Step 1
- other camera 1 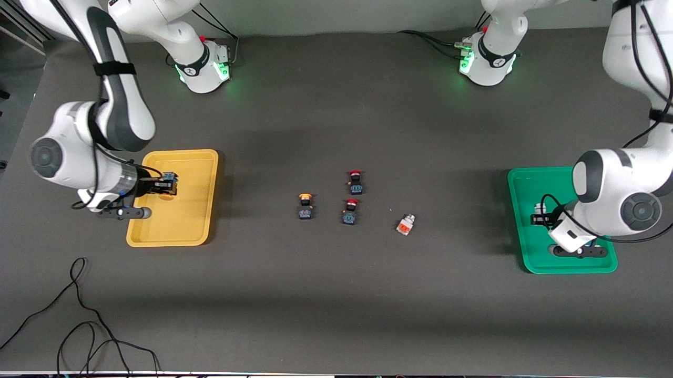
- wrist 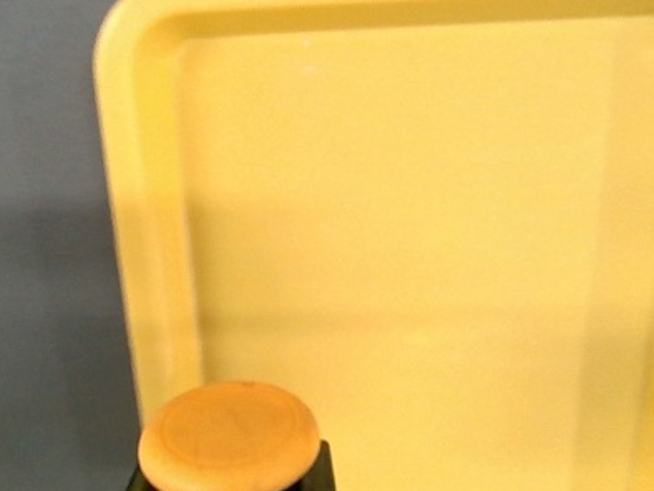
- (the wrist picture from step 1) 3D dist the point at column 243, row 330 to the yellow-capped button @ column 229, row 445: 7.1 inches
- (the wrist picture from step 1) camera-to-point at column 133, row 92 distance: 9.8 inches
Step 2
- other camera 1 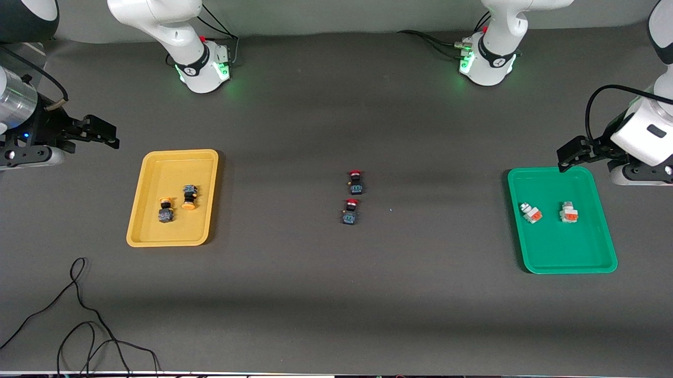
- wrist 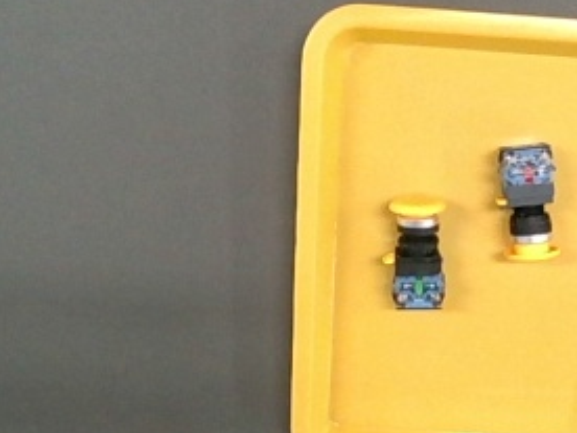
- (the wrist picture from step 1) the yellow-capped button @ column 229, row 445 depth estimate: 5.2 inches
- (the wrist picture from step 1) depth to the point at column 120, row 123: 9.9 inches
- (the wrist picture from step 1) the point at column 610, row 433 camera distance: 13.0 inches
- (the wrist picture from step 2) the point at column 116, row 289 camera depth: 24.4 inches
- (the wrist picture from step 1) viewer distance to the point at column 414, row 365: 12.5 inches
